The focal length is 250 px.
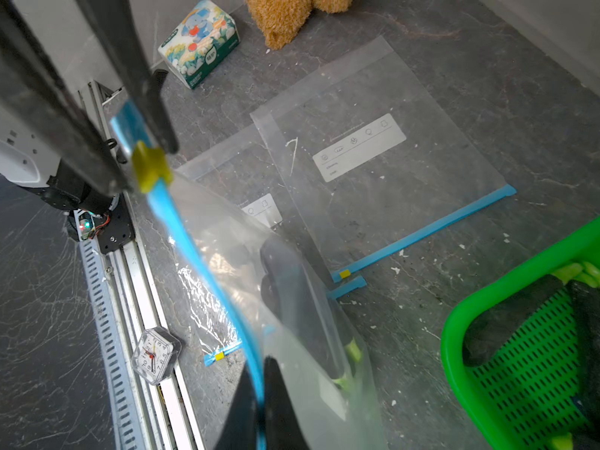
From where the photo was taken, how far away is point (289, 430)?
0.205ft

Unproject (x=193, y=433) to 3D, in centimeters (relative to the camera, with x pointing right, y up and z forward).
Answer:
(-15.6, -28.2, 34.6)

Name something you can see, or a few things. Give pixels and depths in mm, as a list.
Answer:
- tissue box (198, 42): 456 mm

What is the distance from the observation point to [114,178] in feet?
0.21

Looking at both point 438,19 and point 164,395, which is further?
point 438,19

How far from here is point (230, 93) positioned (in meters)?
0.48

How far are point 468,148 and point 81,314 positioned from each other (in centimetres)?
68.8

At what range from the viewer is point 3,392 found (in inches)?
15.08

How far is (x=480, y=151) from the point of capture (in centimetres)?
40.4

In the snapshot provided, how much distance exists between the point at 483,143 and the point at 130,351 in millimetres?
625

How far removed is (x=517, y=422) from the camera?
0.32m

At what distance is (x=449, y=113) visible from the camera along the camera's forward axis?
424mm

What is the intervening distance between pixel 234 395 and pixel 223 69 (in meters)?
0.57

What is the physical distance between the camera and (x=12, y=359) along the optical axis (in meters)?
0.40

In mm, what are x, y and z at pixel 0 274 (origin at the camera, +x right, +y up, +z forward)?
(-629, -97, 442)

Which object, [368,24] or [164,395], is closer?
[164,395]

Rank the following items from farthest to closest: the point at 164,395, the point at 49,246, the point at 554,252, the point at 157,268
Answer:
the point at 49,246 > the point at 157,268 > the point at 164,395 > the point at 554,252

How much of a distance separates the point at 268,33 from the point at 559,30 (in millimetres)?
449
